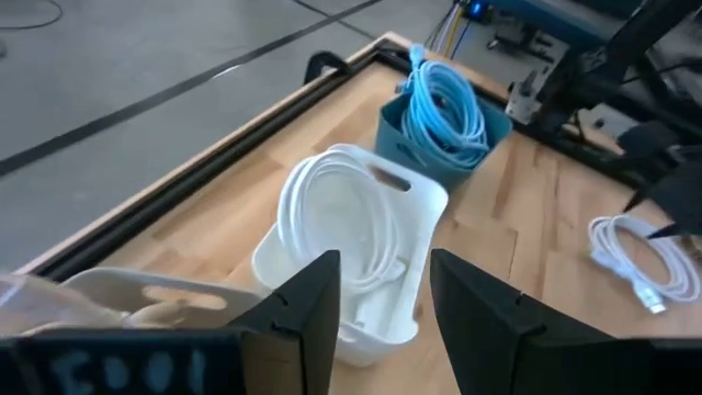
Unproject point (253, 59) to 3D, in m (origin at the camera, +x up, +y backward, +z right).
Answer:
(0.931, -2.345, -0.665)

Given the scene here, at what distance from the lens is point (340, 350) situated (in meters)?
0.296

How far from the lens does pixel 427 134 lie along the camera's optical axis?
18.55 inches

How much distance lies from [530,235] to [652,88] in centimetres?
64.8

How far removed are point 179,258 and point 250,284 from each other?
0.241 feet

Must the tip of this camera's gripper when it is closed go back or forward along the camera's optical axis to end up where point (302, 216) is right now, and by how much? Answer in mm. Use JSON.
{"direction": "forward", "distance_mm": 191}

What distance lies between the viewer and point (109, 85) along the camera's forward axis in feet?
5.959

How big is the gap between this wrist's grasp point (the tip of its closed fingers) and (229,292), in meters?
0.185

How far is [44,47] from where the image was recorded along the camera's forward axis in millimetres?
1871

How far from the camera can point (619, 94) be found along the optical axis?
811mm

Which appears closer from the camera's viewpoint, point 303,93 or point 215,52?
point 303,93

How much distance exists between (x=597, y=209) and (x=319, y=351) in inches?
25.42

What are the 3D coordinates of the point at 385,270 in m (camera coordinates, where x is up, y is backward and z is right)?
(-0.071, -0.358, 0.031)

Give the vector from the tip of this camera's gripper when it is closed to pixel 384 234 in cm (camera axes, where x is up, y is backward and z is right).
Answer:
(-1.7, -26.8, 2.2)

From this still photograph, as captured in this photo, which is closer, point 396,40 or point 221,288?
point 221,288

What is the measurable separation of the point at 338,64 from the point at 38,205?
4.344 feet

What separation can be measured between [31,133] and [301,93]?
5.251ft

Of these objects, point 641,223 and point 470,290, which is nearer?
point 470,290

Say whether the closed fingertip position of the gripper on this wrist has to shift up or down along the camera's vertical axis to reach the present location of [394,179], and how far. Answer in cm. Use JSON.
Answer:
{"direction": "up", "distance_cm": 4.5}

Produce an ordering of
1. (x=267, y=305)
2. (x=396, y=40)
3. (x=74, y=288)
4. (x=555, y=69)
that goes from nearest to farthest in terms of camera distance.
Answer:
(x=267, y=305) → (x=74, y=288) → (x=555, y=69) → (x=396, y=40)

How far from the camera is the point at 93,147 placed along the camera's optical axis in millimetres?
1525

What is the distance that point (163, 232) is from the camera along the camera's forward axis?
13.95 inches

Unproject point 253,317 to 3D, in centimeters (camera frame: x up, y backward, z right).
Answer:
(-2.1, -6.5, -1.8)

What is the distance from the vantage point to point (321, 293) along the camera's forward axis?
0.076m

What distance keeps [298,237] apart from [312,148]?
23.3 cm

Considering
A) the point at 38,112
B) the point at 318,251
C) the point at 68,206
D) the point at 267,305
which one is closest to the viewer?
the point at 267,305

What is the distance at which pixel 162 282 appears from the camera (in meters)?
0.245
